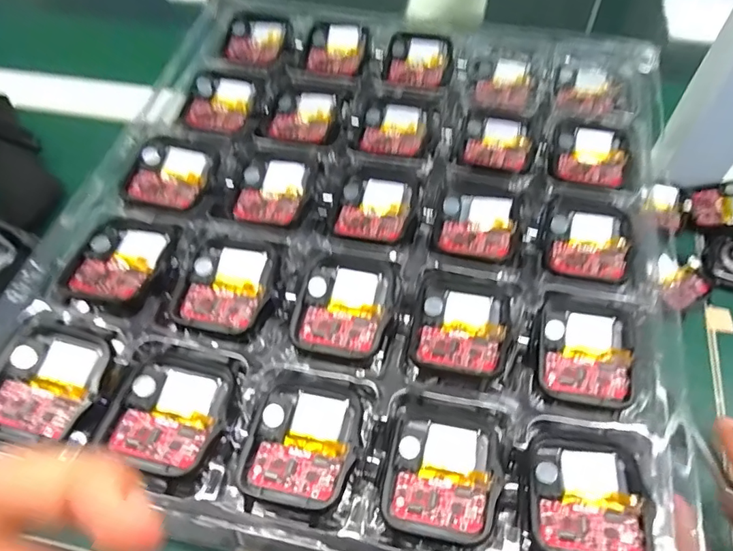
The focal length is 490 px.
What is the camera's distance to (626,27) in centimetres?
66.8

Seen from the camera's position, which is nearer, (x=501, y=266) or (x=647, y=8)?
(x=501, y=266)

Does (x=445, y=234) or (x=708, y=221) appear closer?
(x=445, y=234)

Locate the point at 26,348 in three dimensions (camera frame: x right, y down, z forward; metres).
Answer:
(-0.125, 0.027, 0.189)

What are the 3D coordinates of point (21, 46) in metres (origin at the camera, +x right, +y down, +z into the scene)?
(-0.876, -0.581, 1.346)

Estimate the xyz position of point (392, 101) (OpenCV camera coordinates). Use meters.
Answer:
(0.015, -0.093, 0.270)

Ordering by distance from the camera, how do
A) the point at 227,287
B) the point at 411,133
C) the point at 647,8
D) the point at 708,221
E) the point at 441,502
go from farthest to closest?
the point at 647,8
the point at 708,221
the point at 411,133
the point at 227,287
the point at 441,502

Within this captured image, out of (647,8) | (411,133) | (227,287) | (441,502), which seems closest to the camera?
(441,502)

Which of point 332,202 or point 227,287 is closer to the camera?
point 227,287

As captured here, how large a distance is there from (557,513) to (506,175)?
0.499 feet

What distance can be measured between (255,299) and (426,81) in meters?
0.16

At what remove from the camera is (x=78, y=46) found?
147.3 cm

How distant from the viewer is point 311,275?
0.674ft

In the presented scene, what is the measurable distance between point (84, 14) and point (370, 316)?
5.418ft

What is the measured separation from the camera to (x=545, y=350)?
18.5 cm

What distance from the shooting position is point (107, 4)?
1.50m

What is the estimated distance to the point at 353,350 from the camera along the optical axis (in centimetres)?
19.0

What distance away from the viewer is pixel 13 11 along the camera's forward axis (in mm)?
1279

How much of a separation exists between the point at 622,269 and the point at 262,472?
0.17m

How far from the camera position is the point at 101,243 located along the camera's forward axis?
8.64 inches

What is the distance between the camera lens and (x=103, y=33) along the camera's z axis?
1.53m

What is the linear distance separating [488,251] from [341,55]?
0.16 m

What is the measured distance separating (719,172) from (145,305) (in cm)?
35.9
